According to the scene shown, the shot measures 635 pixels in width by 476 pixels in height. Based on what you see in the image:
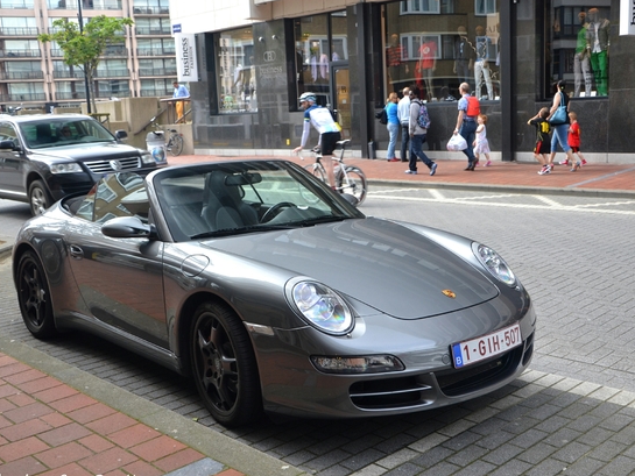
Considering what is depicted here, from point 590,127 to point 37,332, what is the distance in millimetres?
14368

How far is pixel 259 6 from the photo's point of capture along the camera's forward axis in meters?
24.8

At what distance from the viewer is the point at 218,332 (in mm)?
4141

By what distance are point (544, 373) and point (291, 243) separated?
173 centimetres

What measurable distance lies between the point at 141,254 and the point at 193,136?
988 inches

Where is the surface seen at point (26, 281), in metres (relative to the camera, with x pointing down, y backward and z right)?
(0.34, -6.27, -2.26)

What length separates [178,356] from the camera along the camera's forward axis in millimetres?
4462

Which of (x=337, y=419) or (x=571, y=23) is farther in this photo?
(x=571, y=23)

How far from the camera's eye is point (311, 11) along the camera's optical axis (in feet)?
77.7

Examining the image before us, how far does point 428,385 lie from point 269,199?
1864mm

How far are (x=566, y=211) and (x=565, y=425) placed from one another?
8.31m

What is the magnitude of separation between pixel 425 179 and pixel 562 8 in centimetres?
533

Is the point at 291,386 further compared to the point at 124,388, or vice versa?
the point at 124,388

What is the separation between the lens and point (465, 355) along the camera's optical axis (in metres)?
3.82

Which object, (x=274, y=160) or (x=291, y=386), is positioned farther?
(x=274, y=160)

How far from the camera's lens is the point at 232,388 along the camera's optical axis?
4.13 m

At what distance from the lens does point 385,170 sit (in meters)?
19.1

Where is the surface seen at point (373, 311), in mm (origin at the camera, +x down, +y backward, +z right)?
(355, -3875, 271)

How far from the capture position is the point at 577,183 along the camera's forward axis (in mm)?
14358

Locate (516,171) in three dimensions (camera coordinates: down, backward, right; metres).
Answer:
(-1.40, -16.84, 4.20)

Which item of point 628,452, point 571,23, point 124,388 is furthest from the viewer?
point 571,23

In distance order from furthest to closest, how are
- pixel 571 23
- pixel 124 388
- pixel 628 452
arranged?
pixel 571 23, pixel 124 388, pixel 628 452

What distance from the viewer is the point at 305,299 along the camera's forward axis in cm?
387
